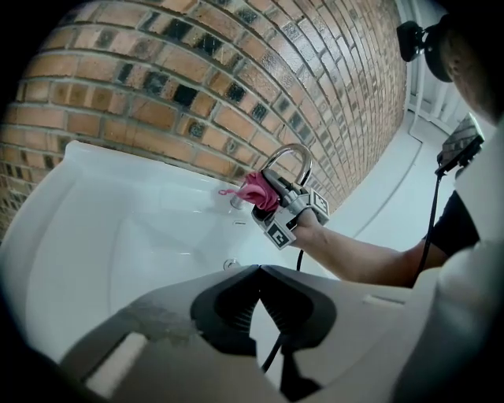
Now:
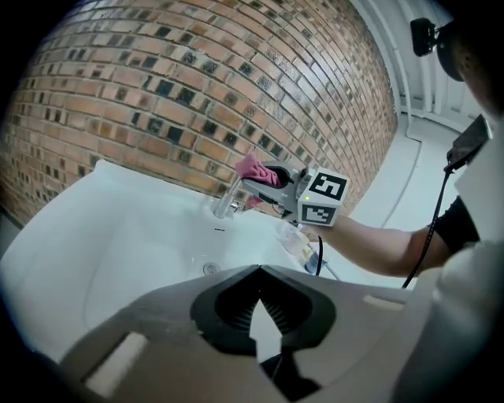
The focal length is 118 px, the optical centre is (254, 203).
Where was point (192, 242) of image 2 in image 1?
[212, 242]
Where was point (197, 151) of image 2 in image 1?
[214, 123]
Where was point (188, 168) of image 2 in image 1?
[200, 146]
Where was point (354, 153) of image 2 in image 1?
[365, 143]
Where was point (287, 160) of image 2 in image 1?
[310, 144]
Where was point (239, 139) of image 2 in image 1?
[269, 113]
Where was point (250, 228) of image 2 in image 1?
hidden
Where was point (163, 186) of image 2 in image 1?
[164, 171]
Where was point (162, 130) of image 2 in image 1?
[166, 89]
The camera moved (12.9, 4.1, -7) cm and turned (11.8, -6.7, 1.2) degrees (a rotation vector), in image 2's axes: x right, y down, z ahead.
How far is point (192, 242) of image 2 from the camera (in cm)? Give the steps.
Match in image 1: (212, 242)
Lens distortion: too large to triangulate
Depth by eye ≈ 36.4 cm
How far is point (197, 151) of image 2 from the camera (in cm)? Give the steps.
Match in image 1: (214, 123)
Lens distortion: too large to triangulate
Depth by eye ≈ 37.0 cm
